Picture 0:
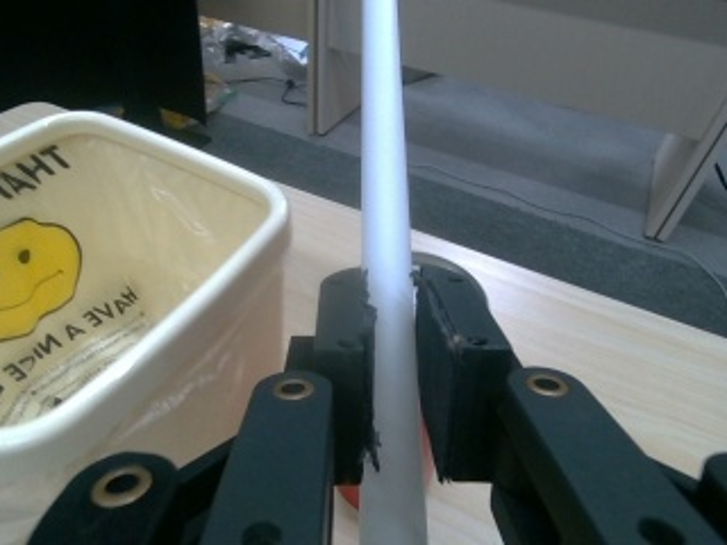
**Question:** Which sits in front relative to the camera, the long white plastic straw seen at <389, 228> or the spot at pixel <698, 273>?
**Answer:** Should be the long white plastic straw seen at <389, 228>.

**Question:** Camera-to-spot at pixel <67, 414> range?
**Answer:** It's about 0.14 meters away.

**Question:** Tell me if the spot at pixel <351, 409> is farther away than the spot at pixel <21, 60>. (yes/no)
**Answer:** No.

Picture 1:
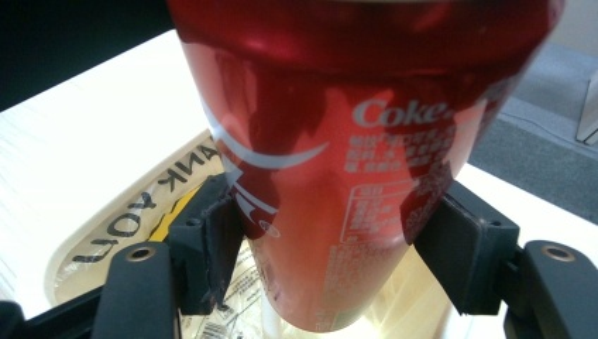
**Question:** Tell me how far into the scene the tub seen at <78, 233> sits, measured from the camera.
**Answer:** 0.13 meters from the camera.

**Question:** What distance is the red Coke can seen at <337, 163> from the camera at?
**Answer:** Roughly 0.05 meters.

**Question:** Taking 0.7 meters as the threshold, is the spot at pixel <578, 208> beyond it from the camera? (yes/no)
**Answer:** Yes.

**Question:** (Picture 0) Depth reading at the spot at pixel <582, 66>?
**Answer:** Roughly 1.37 meters from the viewpoint.

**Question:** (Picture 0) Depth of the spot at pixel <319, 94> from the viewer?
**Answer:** Roughly 1.74 meters.

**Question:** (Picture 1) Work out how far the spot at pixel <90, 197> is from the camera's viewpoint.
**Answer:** The spot at pixel <90, 197> sits about 0.31 meters away.

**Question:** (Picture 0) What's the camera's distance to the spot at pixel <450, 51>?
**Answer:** It's roughly 1.49 meters from the lens.

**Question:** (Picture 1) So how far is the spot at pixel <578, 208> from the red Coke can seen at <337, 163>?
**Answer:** ~1.46 meters

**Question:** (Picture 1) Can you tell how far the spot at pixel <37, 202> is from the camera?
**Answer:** The camera is 0.30 meters from the spot at pixel <37, 202>.

